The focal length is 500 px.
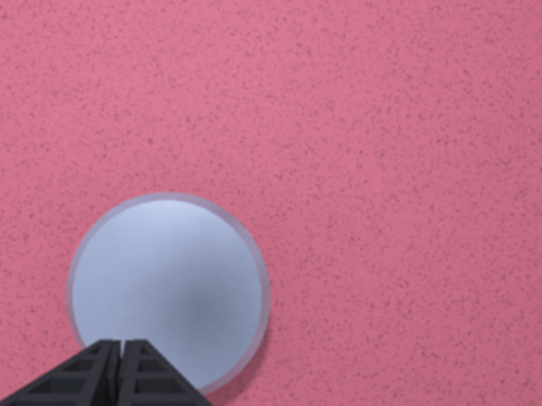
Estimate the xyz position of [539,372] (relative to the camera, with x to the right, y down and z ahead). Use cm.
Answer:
(11.3, 7.3, 24.8)

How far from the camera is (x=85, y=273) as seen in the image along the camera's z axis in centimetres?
19.5

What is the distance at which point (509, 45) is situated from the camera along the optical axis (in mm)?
259

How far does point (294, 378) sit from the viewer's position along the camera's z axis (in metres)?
0.236

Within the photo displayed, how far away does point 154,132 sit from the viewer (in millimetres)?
237

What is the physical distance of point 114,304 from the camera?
0.195 metres

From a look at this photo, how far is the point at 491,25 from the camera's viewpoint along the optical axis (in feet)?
0.849

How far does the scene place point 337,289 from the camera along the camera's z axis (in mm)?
241

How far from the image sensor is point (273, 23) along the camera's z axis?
0.248 m

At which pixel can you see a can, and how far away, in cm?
[172,284], 19.9 cm

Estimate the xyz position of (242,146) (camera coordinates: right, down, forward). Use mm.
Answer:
(-16, -28, 242)
